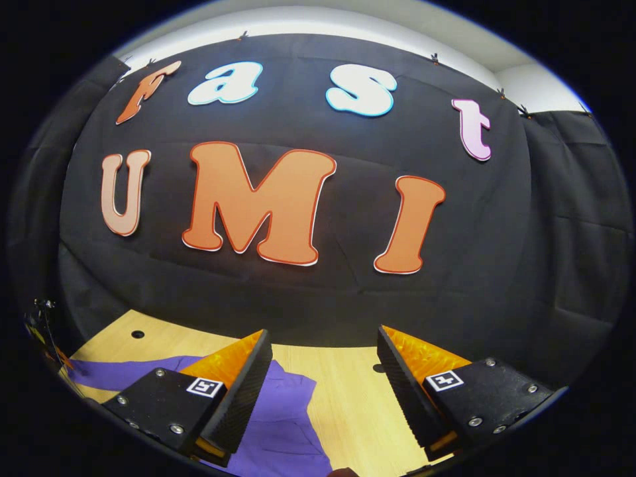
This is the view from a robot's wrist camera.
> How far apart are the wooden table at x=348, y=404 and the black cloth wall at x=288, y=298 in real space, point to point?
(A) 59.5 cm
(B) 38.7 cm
B
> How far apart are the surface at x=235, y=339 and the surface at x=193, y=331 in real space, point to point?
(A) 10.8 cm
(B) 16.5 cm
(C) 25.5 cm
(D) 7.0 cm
B
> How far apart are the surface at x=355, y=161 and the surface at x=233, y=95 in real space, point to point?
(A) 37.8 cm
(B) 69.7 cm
A
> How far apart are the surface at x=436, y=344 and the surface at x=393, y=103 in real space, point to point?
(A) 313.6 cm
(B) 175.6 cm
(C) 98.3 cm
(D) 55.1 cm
C
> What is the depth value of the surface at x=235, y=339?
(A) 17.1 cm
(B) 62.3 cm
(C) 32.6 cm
B
